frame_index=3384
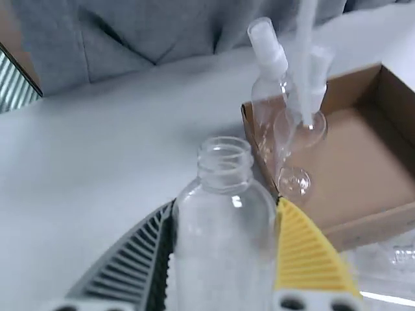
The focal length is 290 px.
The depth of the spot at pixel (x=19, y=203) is 33.6 centimeters.
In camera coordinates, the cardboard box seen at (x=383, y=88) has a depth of 31.3 centimeters.
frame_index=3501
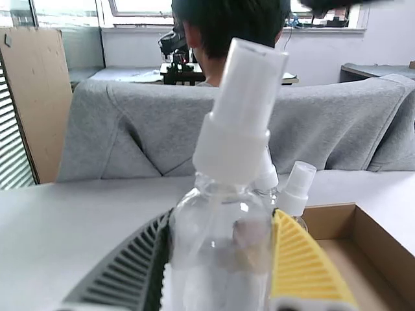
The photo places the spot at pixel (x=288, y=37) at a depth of 215.6 centimeters.
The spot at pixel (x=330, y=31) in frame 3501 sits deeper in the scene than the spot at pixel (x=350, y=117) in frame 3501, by 174.0 centimeters.
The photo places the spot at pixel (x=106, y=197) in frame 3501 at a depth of 46.5 centimeters.
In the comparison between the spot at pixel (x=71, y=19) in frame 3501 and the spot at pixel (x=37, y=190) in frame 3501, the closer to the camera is the spot at pixel (x=37, y=190) in frame 3501.
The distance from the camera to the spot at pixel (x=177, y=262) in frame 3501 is 11.1 centimeters.
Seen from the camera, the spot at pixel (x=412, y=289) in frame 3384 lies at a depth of 22.6 centimeters.
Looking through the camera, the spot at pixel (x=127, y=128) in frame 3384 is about 38.3 centimeters away.
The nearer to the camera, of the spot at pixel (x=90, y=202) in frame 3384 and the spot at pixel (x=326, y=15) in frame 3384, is the spot at pixel (x=90, y=202) in frame 3384.
